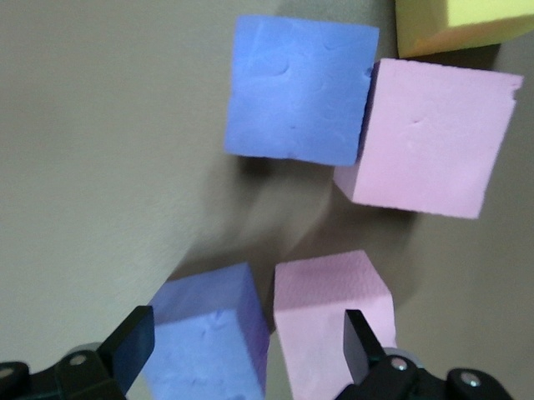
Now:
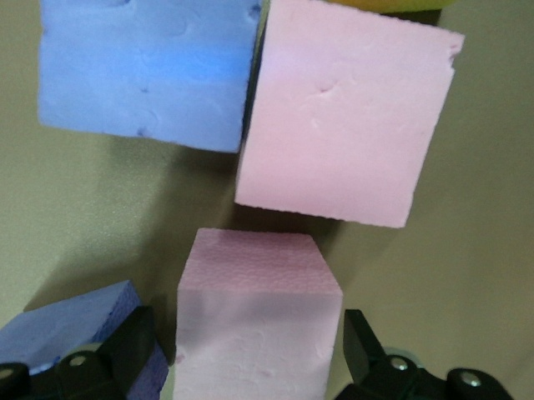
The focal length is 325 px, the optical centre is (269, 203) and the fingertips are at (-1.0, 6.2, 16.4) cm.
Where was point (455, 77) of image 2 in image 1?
[515, 106]
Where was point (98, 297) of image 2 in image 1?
[221, 274]
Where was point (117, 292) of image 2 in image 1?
[236, 272]
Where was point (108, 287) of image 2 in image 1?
[229, 267]
